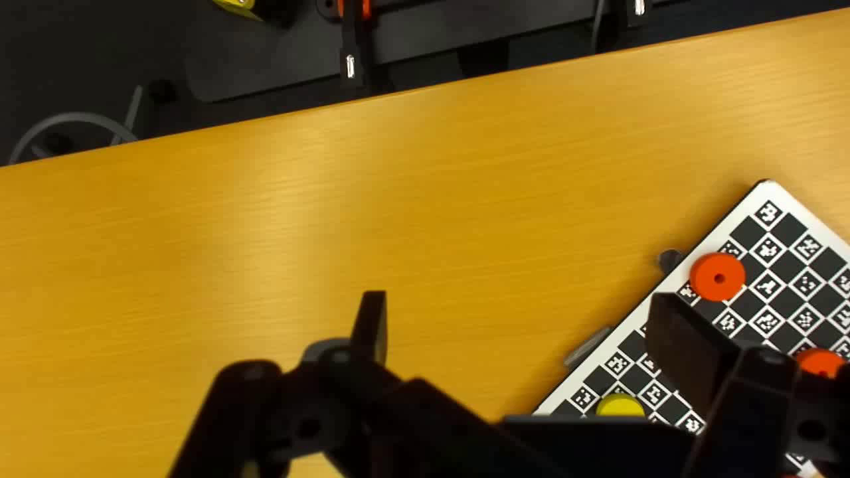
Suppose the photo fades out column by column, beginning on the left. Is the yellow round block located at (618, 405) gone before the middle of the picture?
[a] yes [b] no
b
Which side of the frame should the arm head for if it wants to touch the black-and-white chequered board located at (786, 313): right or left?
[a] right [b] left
a
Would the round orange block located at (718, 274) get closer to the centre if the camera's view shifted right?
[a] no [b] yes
b
